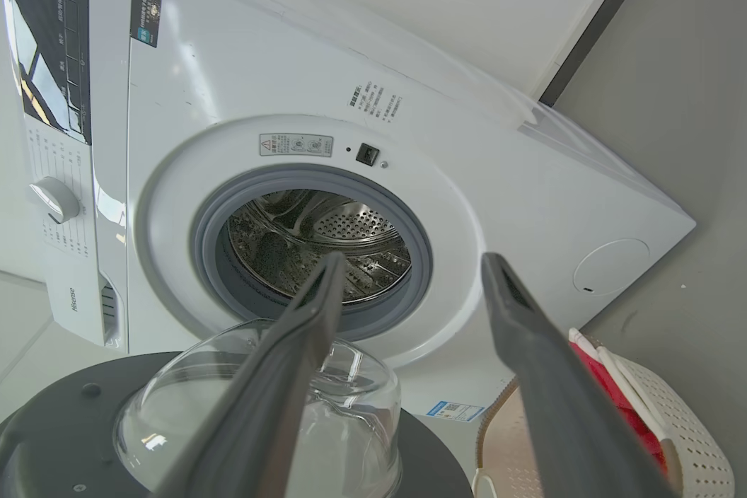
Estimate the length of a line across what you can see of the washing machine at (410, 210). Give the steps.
Actual size ~ 83.4 cm
Endpoints: (24, 130), (656, 261)
Apparent size = sqrt((656 - 24)**2 + (261 - 130)**2) = 645 px
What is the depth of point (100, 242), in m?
0.457
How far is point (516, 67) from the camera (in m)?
0.888
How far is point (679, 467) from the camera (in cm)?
30.8
